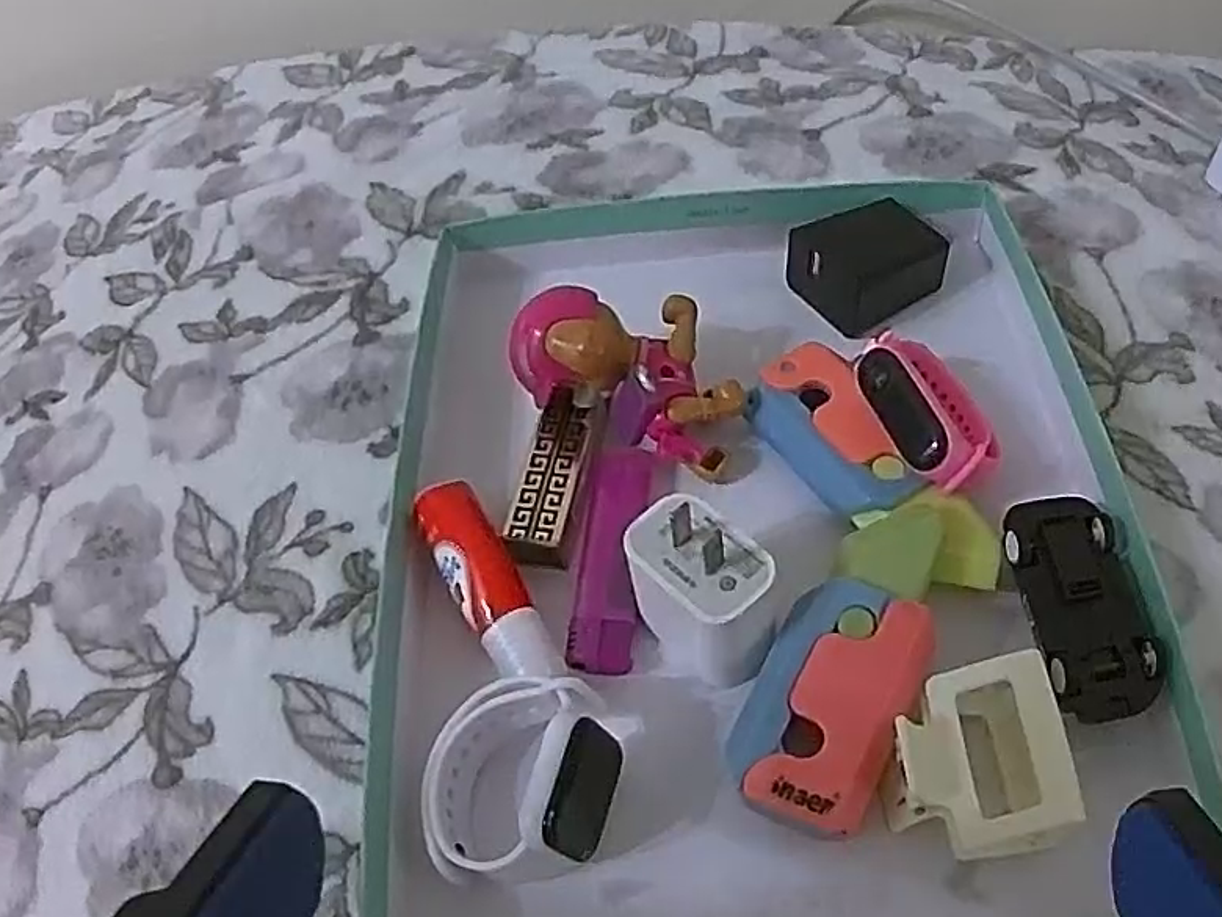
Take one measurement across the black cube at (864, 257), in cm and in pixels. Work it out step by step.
Real size ≈ 4.7 cm
Edges: (836, 213), (899, 312)
Size in the image = √((899 − 836)² + (312 − 213)²) = 117 px
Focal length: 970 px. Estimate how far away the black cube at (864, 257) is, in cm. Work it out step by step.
Distance from the camera = focal length × real size / size in the image = 970 × 4.7 / 117 = 39.0 cm
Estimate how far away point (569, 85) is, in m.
0.495
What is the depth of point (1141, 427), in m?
0.344
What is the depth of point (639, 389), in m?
0.312
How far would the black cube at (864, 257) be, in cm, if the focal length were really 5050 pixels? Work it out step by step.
Distance from the camera = focal length × real size / size in the image = 5050 × 4.7 / 117 = 202.9 cm
